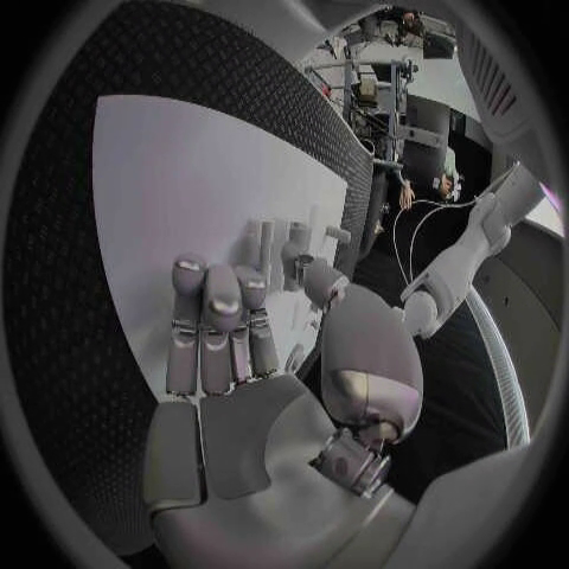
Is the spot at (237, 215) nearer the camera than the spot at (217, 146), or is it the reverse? the spot at (217, 146)
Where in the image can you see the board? (178, 178)
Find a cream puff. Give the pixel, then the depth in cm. The camera can't see the cream puff from here.
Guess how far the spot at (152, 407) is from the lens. approximately 10.2 cm
